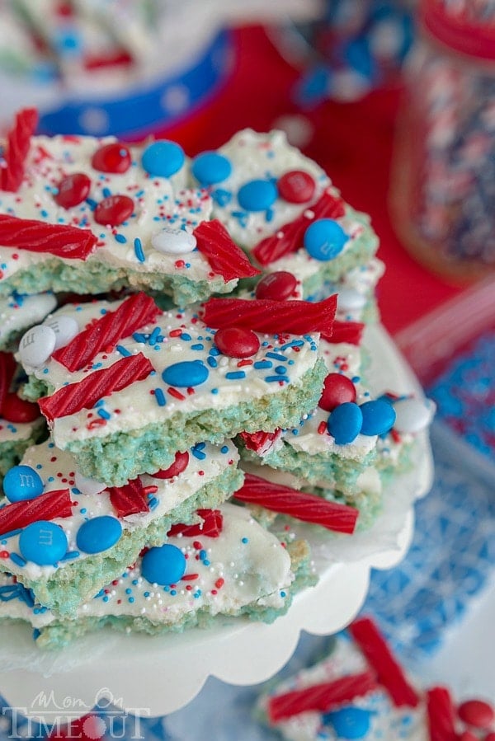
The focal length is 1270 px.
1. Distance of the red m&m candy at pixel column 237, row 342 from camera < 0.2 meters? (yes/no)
No.
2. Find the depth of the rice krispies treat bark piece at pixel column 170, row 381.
0.37 meters.
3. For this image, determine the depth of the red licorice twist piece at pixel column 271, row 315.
0.38 meters.
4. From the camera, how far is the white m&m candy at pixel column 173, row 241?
0.38 meters.
